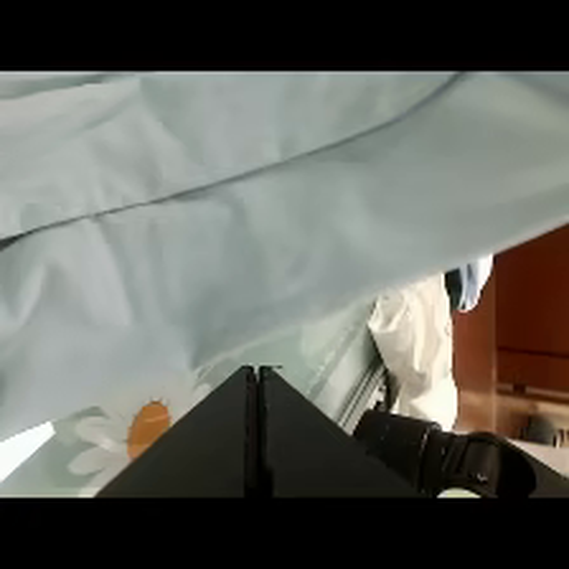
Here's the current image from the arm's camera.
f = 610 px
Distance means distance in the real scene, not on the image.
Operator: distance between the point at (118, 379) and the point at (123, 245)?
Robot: 7.4 centimetres
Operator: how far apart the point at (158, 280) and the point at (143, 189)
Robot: 5.4 centimetres
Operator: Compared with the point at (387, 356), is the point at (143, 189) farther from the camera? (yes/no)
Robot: No
